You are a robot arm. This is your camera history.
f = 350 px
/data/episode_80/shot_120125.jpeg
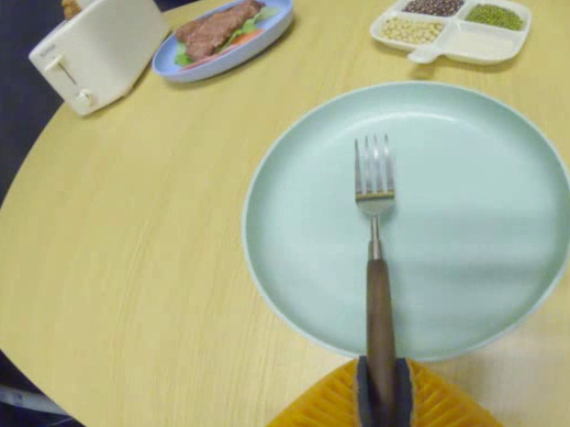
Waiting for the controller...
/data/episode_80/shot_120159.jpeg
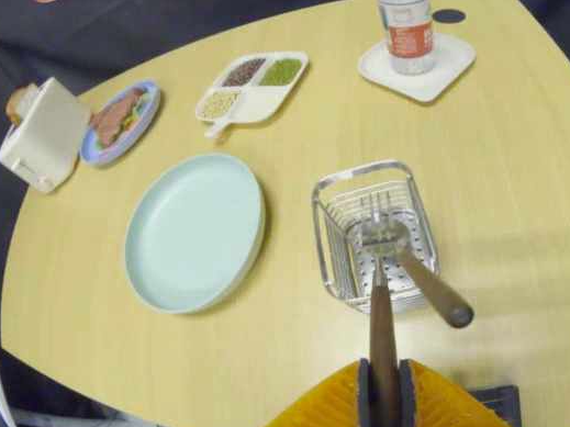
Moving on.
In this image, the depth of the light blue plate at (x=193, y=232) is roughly 41.3 centimeters.
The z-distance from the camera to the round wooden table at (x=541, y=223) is 25.3 centimeters.
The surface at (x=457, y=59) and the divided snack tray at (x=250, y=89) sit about 29.5 centimeters from each other.
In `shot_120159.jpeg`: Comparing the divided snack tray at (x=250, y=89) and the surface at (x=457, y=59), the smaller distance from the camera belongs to the surface at (x=457, y=59).
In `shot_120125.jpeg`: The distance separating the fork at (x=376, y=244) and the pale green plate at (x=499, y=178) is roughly 9.6 centimeters.
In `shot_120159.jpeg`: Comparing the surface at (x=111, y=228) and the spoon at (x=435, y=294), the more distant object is the surface at (x=111, y=228).
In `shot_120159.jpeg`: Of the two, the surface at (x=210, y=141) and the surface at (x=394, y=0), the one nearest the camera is the surface at (x=394, y=0).
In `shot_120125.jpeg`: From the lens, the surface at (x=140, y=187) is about 32.7 centimeters away.
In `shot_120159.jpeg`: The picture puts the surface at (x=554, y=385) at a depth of 18.2 centimeters.
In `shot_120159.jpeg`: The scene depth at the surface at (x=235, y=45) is 63.4 centimeters.
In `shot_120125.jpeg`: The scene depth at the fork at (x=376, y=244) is 19.1 centimeters.
